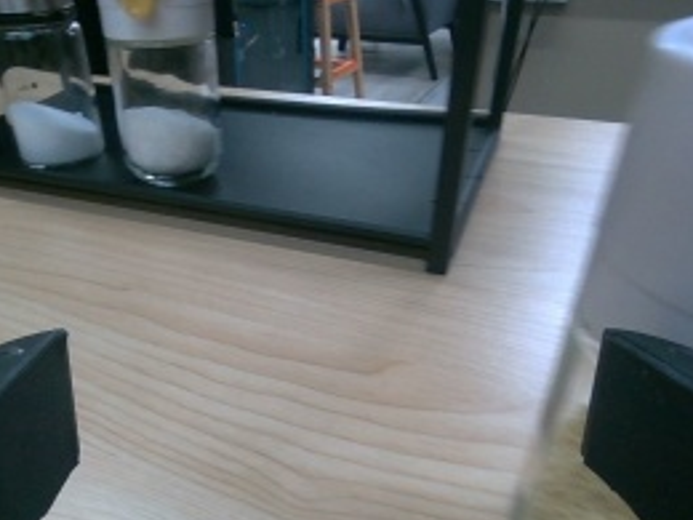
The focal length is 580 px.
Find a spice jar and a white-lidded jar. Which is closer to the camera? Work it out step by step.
Spice jar: pixel (33, 30), depth: about 33.5 cm
White-lidded jar: pixel (158, 30), depth: about 29.0 cm
Compare the depths: 29.0 < 33.5
Answer: white-lidded jar
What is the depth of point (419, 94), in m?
2.771
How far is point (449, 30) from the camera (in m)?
3.312
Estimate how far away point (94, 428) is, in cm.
20.4
